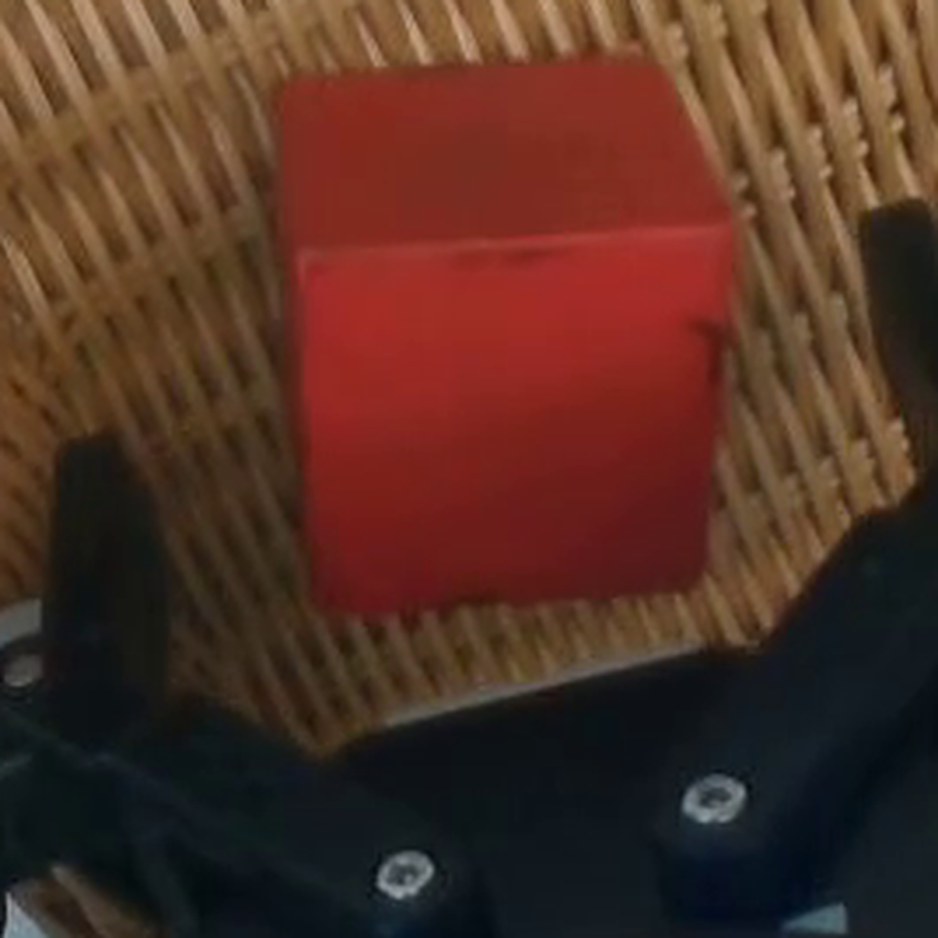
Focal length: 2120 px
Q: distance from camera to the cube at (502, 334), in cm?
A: Close to 23.6 centimetres.
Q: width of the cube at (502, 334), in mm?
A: It measures about 49 millimetres.
